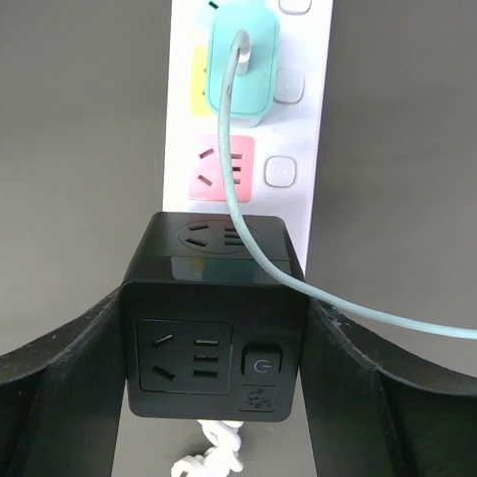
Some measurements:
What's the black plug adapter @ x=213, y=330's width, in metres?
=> 0.058 m
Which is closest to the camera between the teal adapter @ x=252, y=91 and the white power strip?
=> the teal adapter
